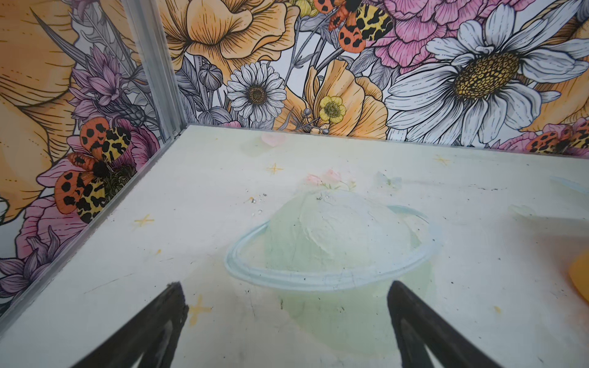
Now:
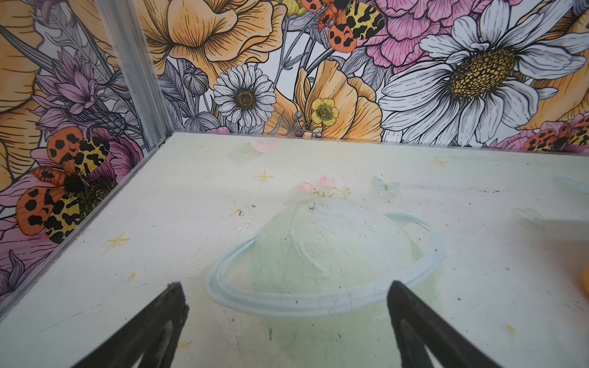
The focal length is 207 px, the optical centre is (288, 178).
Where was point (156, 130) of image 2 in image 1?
[172, 123]
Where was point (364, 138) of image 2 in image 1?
[369, 135]
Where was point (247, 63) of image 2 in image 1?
[259, 61]
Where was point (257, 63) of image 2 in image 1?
[270, 61]
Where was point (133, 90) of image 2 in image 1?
[153, 84]
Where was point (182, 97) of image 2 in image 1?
[197, 92]
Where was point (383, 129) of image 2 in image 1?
[388, 127]
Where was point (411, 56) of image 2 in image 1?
[417, 57]
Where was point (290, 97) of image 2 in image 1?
[299, 95]
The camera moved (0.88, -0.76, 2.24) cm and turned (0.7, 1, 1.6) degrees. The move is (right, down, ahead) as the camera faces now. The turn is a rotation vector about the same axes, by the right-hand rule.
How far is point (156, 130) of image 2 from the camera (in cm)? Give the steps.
Match in image 1: (172, 123)
Lens distortion: small
Without the rotation = (172, 123) rotated by (-0.7, -1, -1.6) degrees = (166, 128)
Shift in x = 166 − 156 = 10 px
Pixels from centre = 166 − 288 = -122 px
Depth = (focal length × move right − pixels from centre × move ahead) ÷ shift = (207 × 0.88 − (-122) × 2.24) ÷ 10 = (182.16 − (-273.28)) ÷ 10 = 455.44 ÷ 10 = 45.5 cm
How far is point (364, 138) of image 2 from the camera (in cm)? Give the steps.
Match in image 1: (369, 135)
Lens distortion: small
Without the rotation = (369, 135) rotated by (-0.7, -1, -1.6) degrees = (363, 136)
Shift in y = 136 − 138 = -2 px, too small to triangulate
Depth by eye ≈ 47.3 cm
